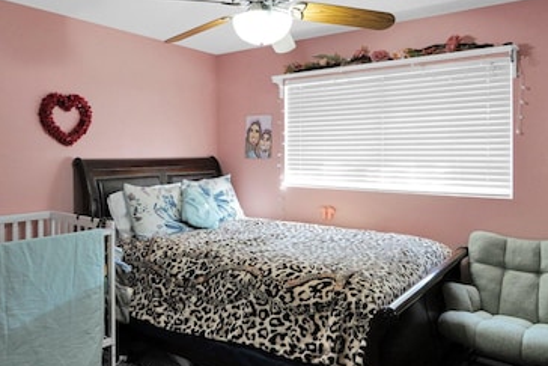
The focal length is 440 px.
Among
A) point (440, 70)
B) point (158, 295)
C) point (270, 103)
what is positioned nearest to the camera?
point (158, 295)

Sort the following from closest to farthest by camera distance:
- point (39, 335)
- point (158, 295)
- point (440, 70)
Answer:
point (39, 335) < point (158, 295) < point (440, 70)

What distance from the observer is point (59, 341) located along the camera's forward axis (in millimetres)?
2326

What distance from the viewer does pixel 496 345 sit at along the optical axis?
265cm

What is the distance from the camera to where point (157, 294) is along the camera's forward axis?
2.83 m

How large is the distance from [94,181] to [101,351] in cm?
127

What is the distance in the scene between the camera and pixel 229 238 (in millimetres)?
3075

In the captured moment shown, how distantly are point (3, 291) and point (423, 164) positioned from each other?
301 cm

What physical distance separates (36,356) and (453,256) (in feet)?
8.48

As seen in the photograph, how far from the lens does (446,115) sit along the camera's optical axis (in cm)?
353

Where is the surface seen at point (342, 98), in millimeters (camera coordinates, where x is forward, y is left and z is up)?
(3976, -580, 750)

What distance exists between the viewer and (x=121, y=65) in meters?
3.61

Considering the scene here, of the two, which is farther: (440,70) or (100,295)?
(440,70)

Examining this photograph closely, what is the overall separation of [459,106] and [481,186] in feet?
1.97

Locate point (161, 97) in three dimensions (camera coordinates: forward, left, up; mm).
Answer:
(4004, 1058, 805)

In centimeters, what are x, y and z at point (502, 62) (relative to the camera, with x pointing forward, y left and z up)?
(329, -157, 85)

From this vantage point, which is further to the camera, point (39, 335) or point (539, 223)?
point (539, 223)

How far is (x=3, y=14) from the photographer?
9.07 ft

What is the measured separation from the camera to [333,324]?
7.19 ft

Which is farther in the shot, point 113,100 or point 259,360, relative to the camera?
point 113,100

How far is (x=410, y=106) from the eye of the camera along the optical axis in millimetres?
3667

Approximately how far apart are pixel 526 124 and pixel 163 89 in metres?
2.88

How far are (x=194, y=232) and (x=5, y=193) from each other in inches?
53.3
